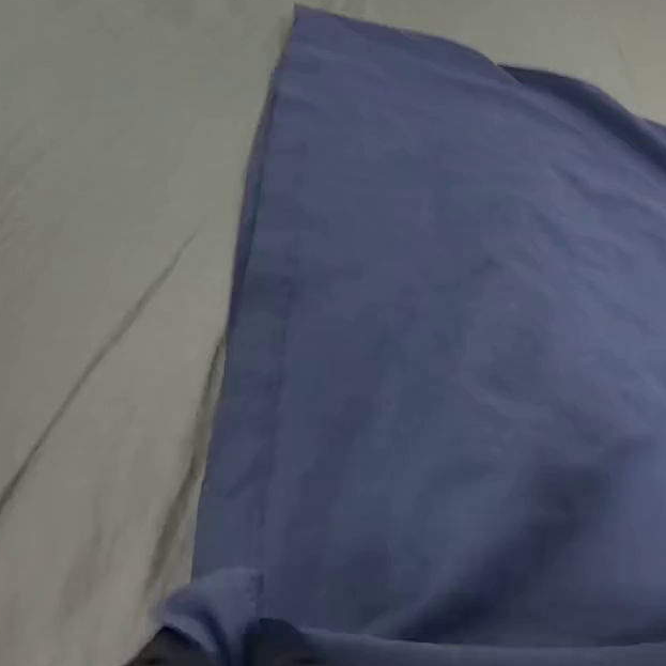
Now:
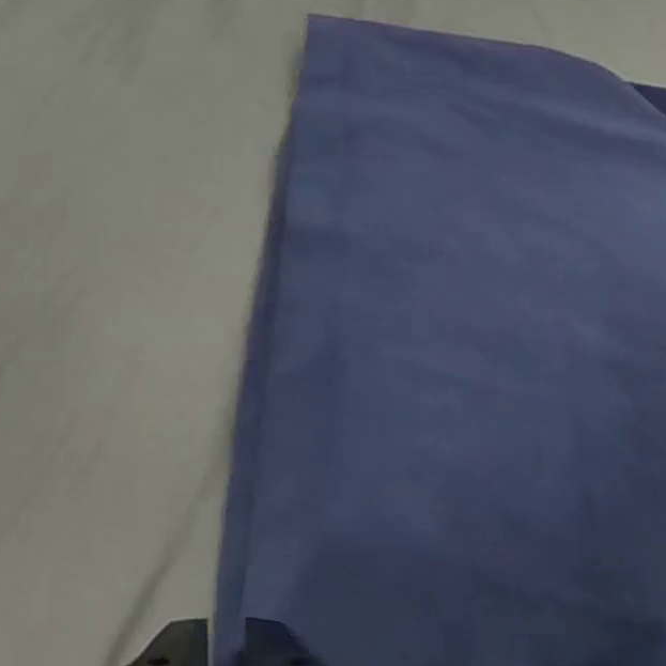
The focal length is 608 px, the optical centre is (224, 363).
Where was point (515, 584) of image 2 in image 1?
[407, 247]
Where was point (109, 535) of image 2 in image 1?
[179, 205]
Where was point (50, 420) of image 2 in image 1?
[143, 160]
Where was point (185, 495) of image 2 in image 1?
[222, 194]
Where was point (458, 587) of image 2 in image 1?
[374, 243]
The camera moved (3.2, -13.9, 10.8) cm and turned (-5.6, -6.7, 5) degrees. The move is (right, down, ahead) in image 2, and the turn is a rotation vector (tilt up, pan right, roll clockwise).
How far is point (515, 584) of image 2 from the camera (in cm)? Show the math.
Same point in image 1: (407, 247)
Lens distortion: too large to triangulate
Depth by eye: about 13.4 cm
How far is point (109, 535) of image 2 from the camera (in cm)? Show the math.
Same point in image 1: (179, 205)
Lens distortion: small
Corrected for the turn = (179, 205) rotated by (5.6, 6.7, -5) degrees = (233, 142)
Disparity in y = 142 - 535 = -393 px
Pixels from centre = 142 - 363 = -221 px
Depth = (focal length * move down - pixels from centre * move ahead) / disparity = (608 * (-13.9) - (-221) * 10.8) / (-393) = (-8451.2 - (-2386.8)) / (-393) = -6064.4 / (-393) = 15.4 cm
